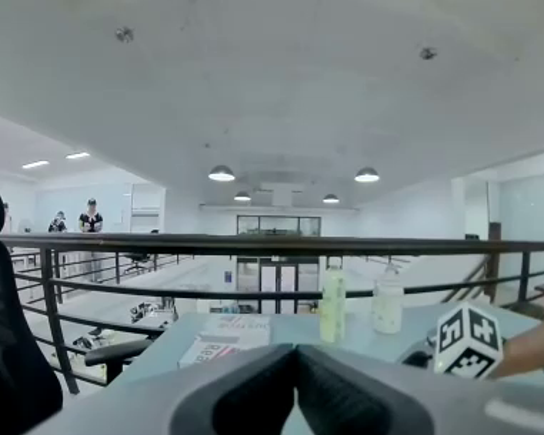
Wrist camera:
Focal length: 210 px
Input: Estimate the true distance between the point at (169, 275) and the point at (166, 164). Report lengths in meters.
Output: Approximately 2.547 meters.
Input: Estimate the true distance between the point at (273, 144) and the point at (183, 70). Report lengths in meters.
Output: Approximately 2.786 meters.
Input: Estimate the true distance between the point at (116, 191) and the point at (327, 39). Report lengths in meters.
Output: Approximately 5.508 meters.
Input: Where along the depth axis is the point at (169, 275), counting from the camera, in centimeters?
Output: Approximately 472.1 centimeters.
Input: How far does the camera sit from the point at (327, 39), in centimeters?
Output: Approximately 238.3 centimeters.
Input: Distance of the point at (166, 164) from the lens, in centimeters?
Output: Approximately 467.3 centimeters.
